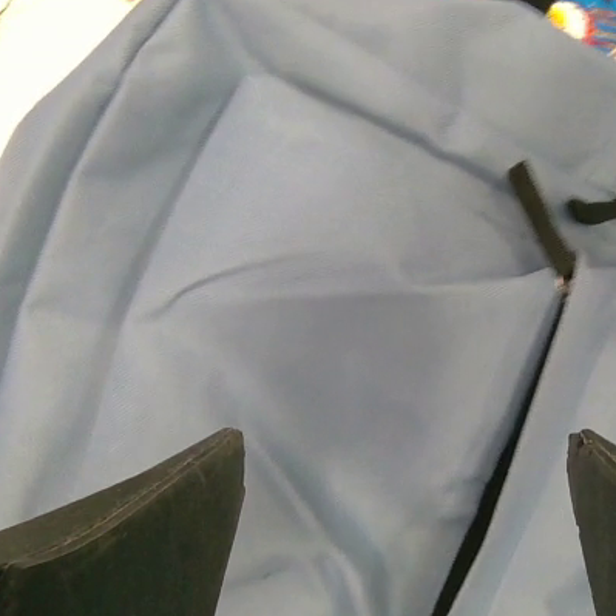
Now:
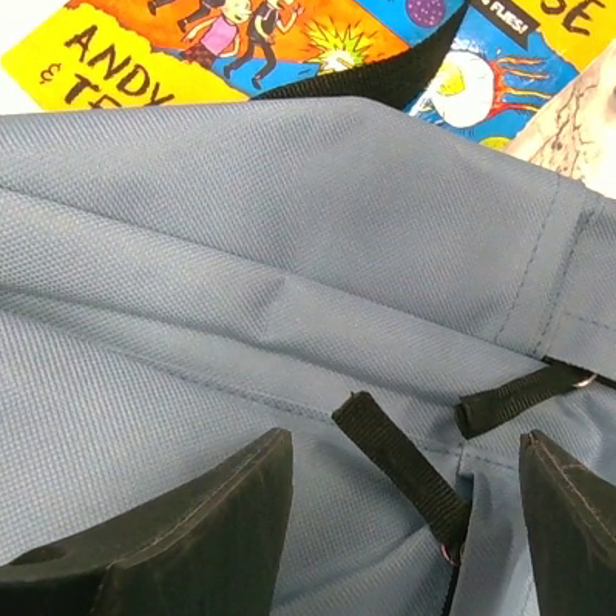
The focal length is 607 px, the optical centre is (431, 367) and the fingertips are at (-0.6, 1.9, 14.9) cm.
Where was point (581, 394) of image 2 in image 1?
out of view
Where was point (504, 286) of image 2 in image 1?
[595, 143]
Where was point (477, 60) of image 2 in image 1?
[578, 9]
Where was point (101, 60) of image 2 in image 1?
out of view
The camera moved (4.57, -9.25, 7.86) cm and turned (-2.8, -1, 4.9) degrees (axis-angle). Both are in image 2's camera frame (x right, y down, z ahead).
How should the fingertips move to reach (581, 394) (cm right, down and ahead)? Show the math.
In image 1: out of view, so can't triangulate
Depth ≈ 18.4 cm
Right of the camera = (x - centre x) · depth / focal length = (581 - 431) · 18.4 / 607 = 4.5 cm
Down from the camera = (y - centre y) · depth / focal length = (394 - 367) · 18.4 / 607 = 0.8 cm
From the fingertips = (right, down, depth) - fingertips = (4.5, 0.8, 18.4) - (-0.6, 1.9, 14.9) = (5.1, -1.1, 3.5) cm
If I closed now, would that point be between the fingertips? no
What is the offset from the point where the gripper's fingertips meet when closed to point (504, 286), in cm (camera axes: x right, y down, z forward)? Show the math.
In image 1: (595, 143)
Lens distortion: small
Without the rotation = (595, 143) rotated by (2.8, 1, -4.9) degrees = (588, 93)
Shift in y = 93 - 286 = -193 px
Pixels from centre = 93 - 367 = -274 px
Depth = (focal length · move down - pixels from centre · move ahead) / shift = (607 · (-9.25) - (-274) · 7.86) / (-193) = (-5614.75 - (-2153.64)) / (-193) = -3461.11 / (-193) = 17.9 cm
Right of the camera = (x - centre x) · depth / focal length = (504 - 431) · 17.9 / 607 = 2.2 cm
Down from the camera = (y - centre y) · depth / focal length = (286 - 367) · 17.9 / 607 = -2.4 cm
From the fingertips = (right, down, depth) - fingertips = (2.2, -2.4, 17.9) - (-0.6, 1.9, 14.9) = (2.8, -4.3, 3.0) cm
If I closed now, would that point be between the fingertips? no
